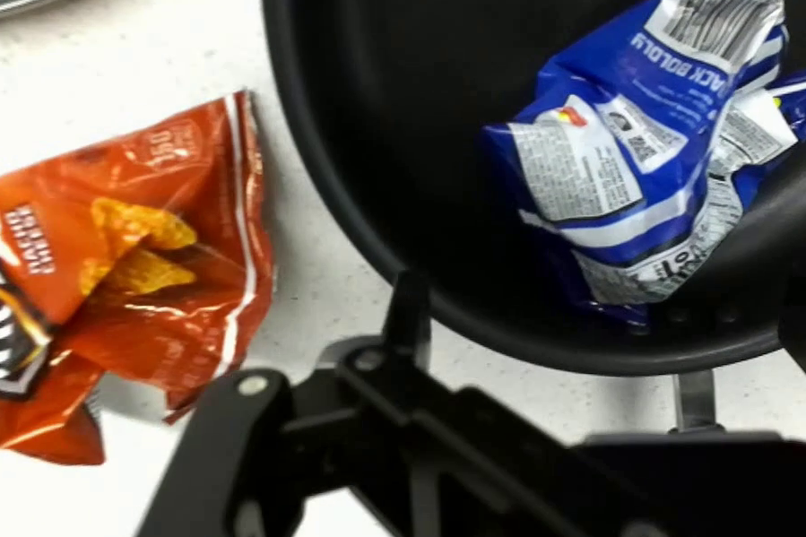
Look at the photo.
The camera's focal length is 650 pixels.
If I poke the blue wrapper at (662, 120) on its left side, will it slide toward the centre of the photo? Answer: no
Which image half, right or left, should the arm drop a lid in so it is on the other side from the blue wrapper at (662, 120)? Answer: left
